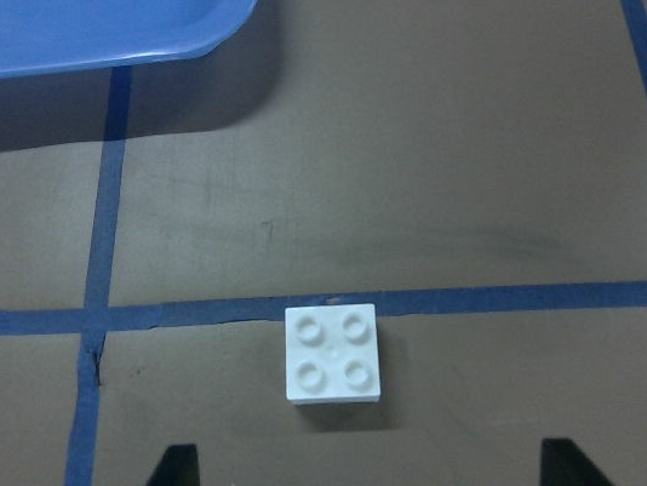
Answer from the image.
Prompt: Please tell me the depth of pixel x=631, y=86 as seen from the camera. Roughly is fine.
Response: 251 mm

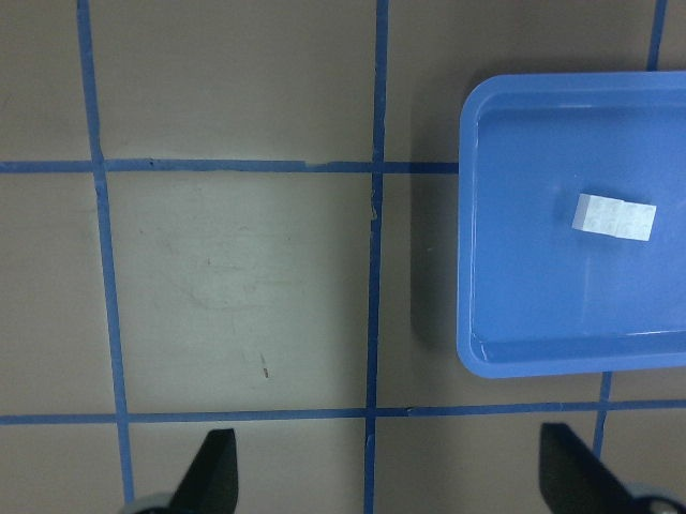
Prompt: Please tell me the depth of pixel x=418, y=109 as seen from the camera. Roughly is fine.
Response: 437 mm

